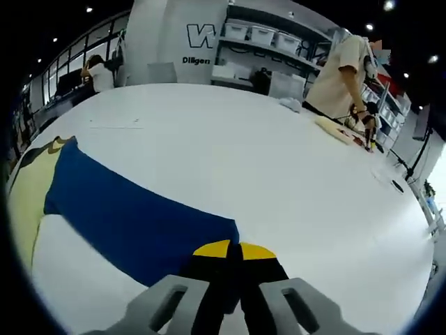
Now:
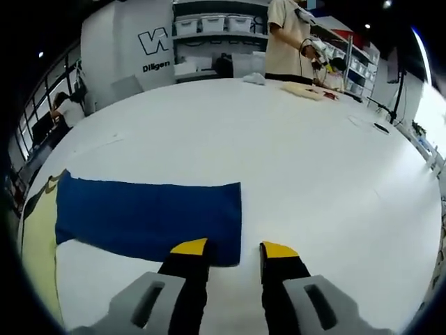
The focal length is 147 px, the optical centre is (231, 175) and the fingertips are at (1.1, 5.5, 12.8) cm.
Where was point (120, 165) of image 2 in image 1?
[129, 157]
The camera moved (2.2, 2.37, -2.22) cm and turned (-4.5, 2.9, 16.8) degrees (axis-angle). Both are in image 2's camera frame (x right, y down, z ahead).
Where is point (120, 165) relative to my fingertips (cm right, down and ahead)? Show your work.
Match in image 1: (129, 157)
Lens distortion: too large to triangulate
Estimated depth ~ 20.1 cm
Right of the camera ~ -19.2 cm
Down from the camera ~ -1.6 cm
Offset = (right, down, depth) - fingertips = (-19.2, -1.6, 20.1) - (1.1, 5.5, 12.8) = (-20.3, -7.1, 7.3) cm
Is that point where the fingertips would close? no
